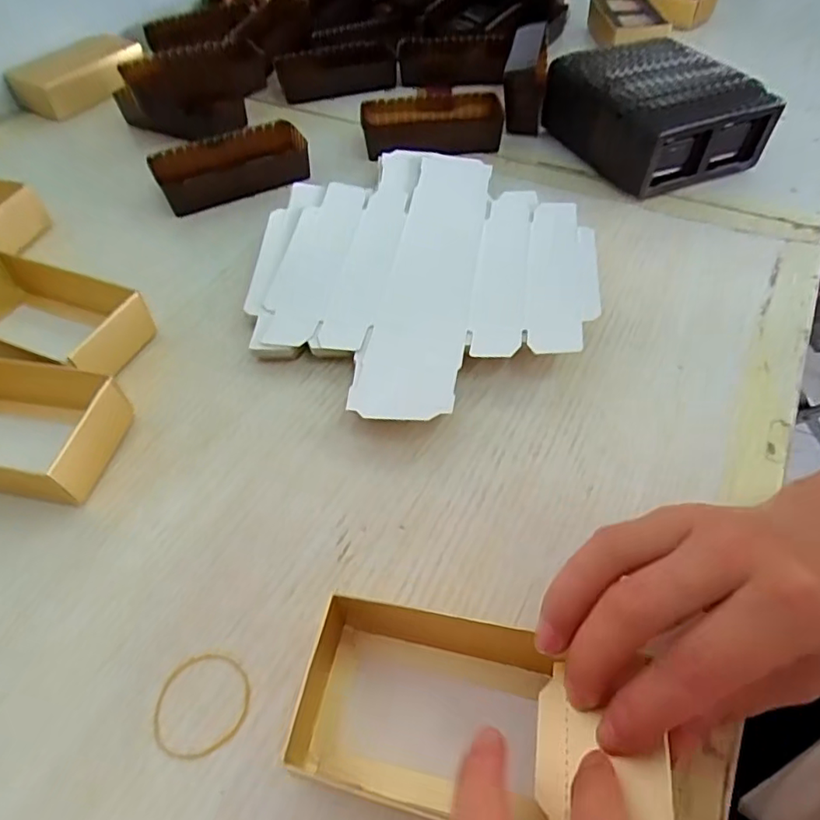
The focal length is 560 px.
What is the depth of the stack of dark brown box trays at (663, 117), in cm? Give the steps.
Endpoints: (542, 108), (784, 108)
Physical size ≈ 19.0 cm
Size in pixels = 784 − 542 = 242 px
Distance from the camera = focal length × physical size / size in pixels = 560 × 19.0 / 242 = 44.0 cm
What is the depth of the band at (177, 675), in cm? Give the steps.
Endpoints: (202, 653), (202, 758)
Physical size ≈ 4.0 cm
Size in pixels = 758 − 653 = 105 px
Distance from the camera = focal length × physical size / size in pixels = 560 × 4.0 / 105 = 21.3 cm
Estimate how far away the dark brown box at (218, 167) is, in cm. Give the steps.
Endpoints: (159, 187), (308, 142)
Physical size ≈ 12.2 cm
Size in pixels = √((308 − 159)² + (187 − 142)²) = 156 px
Distance from the camera = focal length × physical size / size in pixels = 560 × 12.2 / 156 = 43.8 cm
